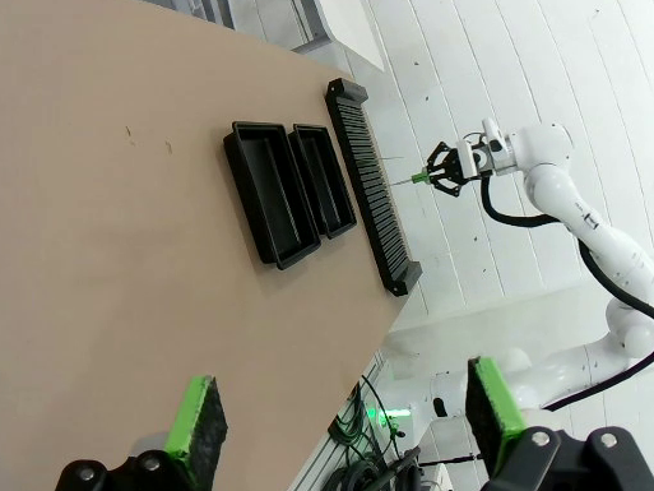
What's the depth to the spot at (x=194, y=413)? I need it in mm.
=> Around 119 millimeters
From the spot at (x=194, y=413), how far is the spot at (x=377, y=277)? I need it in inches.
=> Around 33.2 inches
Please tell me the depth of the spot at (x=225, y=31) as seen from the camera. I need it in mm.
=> Around 621 millimeters
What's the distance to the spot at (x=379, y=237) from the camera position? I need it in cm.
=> Around 95.5 centimeters
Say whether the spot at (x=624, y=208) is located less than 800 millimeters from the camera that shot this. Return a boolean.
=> False
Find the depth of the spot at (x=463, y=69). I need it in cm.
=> Around 195.5 centimeters
